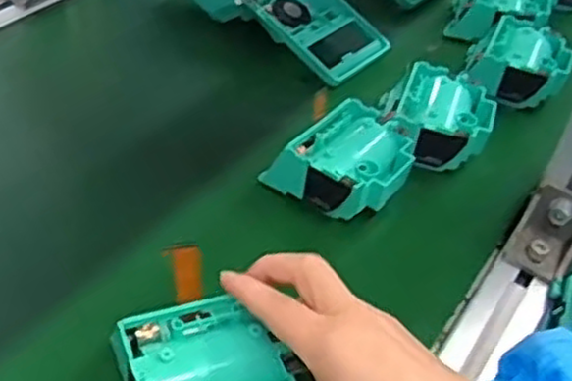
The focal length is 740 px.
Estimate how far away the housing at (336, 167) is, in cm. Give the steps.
Endpoints: (376, 109), (294, 200)
Physical size ≈ 7.8 cm
Size in pixels = √((376 - 294)² + (200 - 109)²) = 122 px
Distance from the camera = focal length · physical size / size in pixels = 740 · 7.8 / 122 = 47.3 cm
